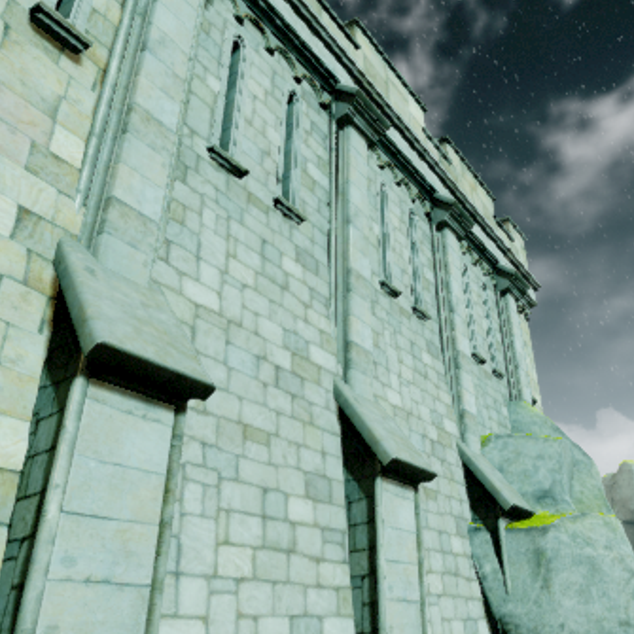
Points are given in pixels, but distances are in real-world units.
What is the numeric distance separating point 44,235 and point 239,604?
3229mm

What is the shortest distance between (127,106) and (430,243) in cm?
678

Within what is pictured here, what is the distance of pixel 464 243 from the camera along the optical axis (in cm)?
1290

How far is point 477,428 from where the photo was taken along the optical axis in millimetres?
10002

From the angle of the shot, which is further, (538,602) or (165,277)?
(538,602)

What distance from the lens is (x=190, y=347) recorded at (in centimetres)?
490

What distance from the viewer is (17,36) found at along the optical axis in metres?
5.46

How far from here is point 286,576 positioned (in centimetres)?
547

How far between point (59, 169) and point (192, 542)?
316 centimetres

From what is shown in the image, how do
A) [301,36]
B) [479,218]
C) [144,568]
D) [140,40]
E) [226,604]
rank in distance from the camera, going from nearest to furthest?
[144,568] < [226,604] < [140,40] < [301,36] < [479,218]

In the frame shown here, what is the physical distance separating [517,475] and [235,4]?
27.2ft

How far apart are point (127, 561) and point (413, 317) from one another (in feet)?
21.9

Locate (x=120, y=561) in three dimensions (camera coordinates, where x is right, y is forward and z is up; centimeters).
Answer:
(-117, 394, -150)

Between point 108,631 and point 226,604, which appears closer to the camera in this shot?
point 108,631

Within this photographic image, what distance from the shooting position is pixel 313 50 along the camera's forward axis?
9.21m

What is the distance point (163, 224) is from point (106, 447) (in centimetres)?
250

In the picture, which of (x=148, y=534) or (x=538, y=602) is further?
(x=538, y=602)

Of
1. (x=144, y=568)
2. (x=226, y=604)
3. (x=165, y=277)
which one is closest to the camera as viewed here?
(x=144, y=568)

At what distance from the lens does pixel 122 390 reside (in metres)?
4.32

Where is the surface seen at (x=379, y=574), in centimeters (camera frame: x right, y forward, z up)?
(64, 591, -253)

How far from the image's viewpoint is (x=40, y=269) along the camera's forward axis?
15.6ft

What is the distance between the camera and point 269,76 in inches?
334

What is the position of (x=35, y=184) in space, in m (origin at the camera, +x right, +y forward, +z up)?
(-2.11, 5.01, 1.01)
